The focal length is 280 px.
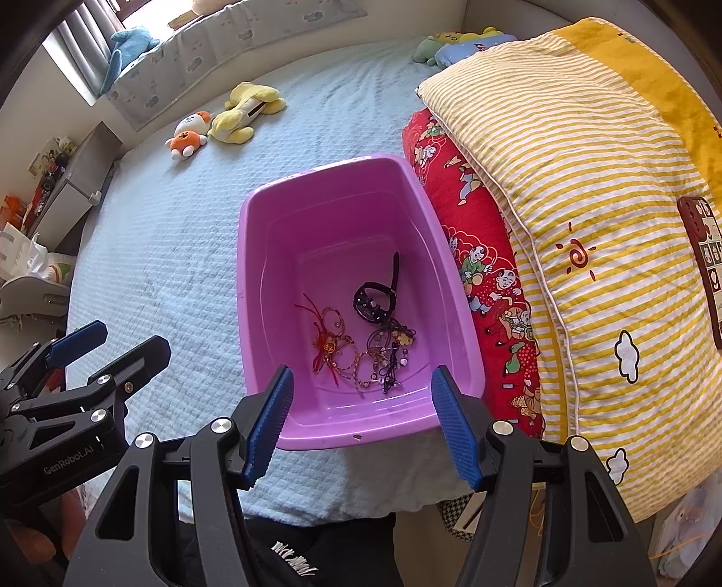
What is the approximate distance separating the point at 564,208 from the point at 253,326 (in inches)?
13.57

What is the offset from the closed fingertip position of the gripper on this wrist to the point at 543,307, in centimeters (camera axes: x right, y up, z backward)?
(17.2, 3.8, -9.8)

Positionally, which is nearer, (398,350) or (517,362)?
(517,362)

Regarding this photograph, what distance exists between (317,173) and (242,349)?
262mm

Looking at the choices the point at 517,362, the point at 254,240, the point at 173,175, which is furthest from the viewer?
the point at 173,175

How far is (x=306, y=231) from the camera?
1.551ft

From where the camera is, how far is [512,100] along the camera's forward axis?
0.709 ft

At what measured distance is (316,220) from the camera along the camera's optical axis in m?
0.452

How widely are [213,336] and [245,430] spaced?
0.504m

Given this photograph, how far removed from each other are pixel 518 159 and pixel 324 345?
0.393 meters

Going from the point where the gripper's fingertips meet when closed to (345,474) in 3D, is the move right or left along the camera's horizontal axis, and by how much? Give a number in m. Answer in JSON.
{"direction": "left", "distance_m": 0.031}

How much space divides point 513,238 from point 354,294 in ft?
0.911

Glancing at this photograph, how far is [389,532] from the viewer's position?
439mm

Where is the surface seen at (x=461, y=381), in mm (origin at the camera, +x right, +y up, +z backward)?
(112, -82, -293)

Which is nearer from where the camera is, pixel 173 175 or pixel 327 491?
pixel 327 491

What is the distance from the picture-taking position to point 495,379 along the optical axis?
268 mm

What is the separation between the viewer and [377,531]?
41.7cm

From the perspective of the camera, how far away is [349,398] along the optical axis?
0.450 m

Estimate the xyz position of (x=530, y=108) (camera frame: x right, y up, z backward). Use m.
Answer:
(0.182, 0.217, -0.200)

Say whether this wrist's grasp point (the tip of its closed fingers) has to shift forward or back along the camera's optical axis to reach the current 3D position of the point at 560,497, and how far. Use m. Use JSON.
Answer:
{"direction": "back", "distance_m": 0.076}

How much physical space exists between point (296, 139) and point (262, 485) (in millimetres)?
818

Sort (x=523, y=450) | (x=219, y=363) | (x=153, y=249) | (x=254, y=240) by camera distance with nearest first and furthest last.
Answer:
(x=523, y=450), (x=254, y=240), (x=219, y=363), (x=153, y=249)

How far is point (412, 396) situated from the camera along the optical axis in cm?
43.7

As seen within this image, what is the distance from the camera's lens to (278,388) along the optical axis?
0.349 ft

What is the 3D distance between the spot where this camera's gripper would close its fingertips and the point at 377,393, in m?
0.336

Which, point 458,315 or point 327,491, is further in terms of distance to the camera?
point 327,491

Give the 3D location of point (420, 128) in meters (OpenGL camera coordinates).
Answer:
(0.099, 0.311, -0.399)
